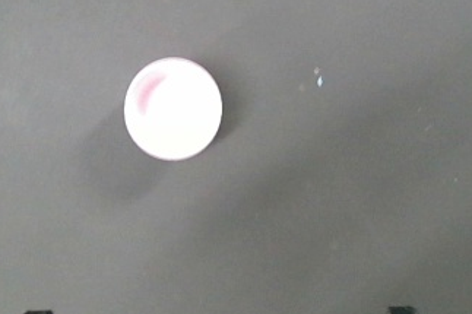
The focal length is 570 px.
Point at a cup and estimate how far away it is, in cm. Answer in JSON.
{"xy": [173, 108], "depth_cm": 47.5}
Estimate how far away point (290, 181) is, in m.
0.552
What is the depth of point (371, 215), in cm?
57.4
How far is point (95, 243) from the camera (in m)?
0.517
